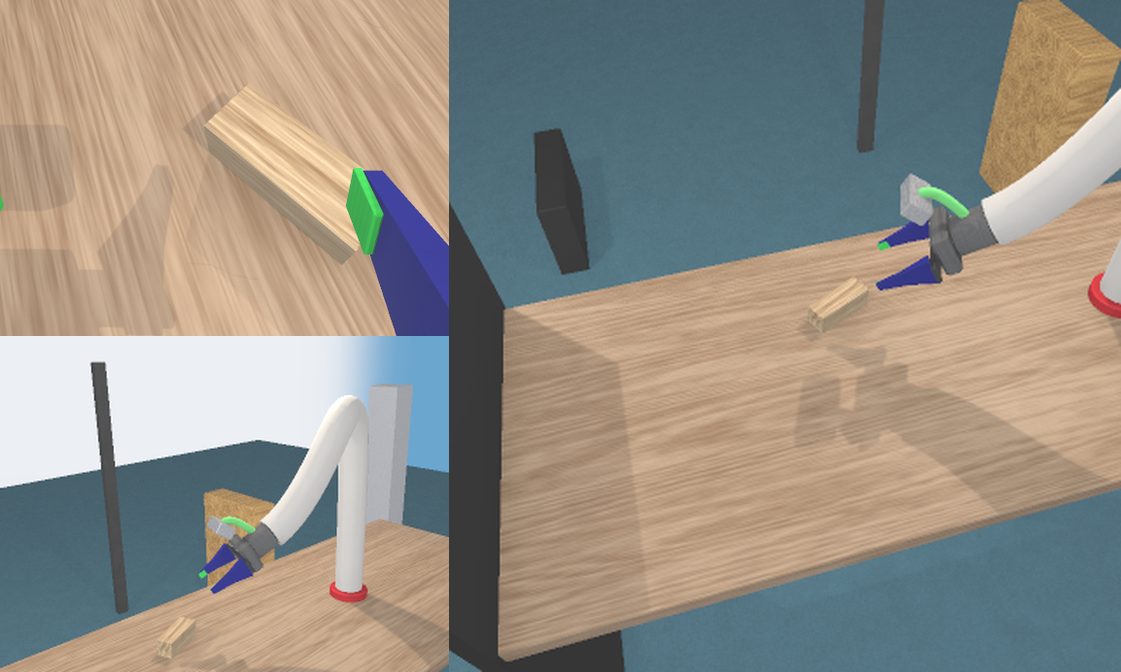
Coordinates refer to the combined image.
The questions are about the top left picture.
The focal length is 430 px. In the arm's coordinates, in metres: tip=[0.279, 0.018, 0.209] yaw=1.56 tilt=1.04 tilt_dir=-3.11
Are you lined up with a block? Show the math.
Block: at (287, 167)
Spot straight below the gripper: (217, 282)
Gap right in the image ~ 0.038 m
Gap up in the image ~ 0.050 m
Image right, in the arm's axes = (cos(yaw), sin(yaw)) = (cos(1.56), sin(1.56)) = (0.011, 1.000)
Image up, in the arm's axes = (-sin(yaw), cos(yaw)) = (-1.000, 0.011)
Move = gap right * image right + gap up * image up = 0.038 * (0.011, 1.000) + 0.050 * (-1.000, 0.011) = (-0.050, 0.039) m
Goal = tip + move = (0.279, 0.018) + (-0.050, 0.039) = (0.229, 0.057) m
Length of the move = sqrt((-0.050)**2 + 0.039**2) = 0.063 m
Lined up (within 0.02 m)? 0.063 >= 0.02, so no
